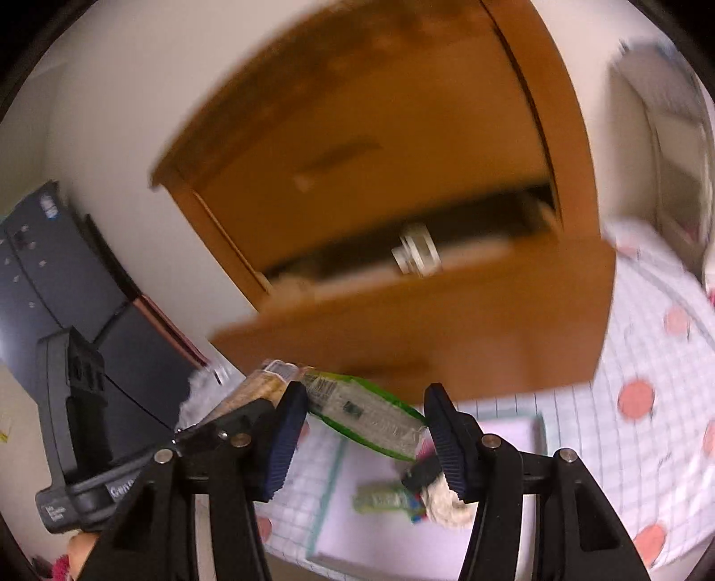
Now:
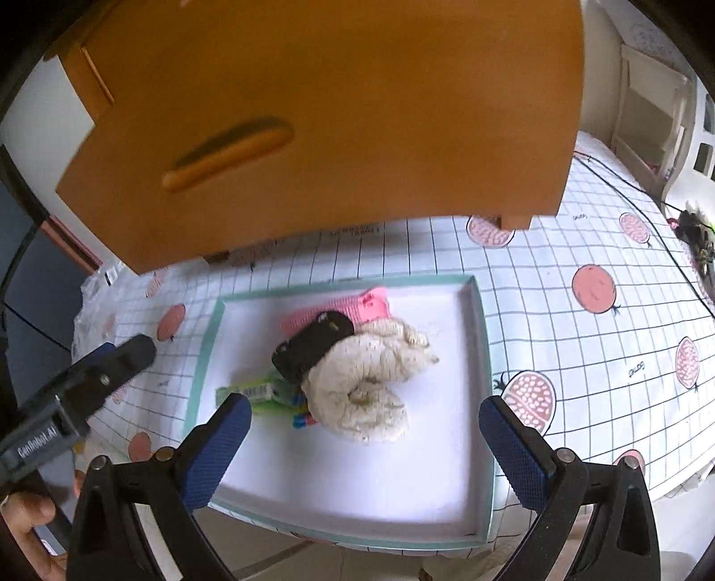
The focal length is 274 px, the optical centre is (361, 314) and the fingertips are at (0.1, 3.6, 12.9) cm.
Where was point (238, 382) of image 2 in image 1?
[364, 489]
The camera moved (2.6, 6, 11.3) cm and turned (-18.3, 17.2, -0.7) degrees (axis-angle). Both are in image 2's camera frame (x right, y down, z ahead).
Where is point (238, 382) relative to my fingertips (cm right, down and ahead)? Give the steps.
Same point in image 1: (364, 489)
Lens distortion: too large to triangulate
Depth by eye ≈ 27.4 cm
Right of the camera ≈ -13.5 cm
Down from the camera ≈ 7.5 cm
Offset = (right, down, depth) - fingertips = (-13.5, 7.5, 27.4) - (0.1, 3.6, 12.9) = (-13.6, 3.9, 14.5) cm
Between the fingers? no
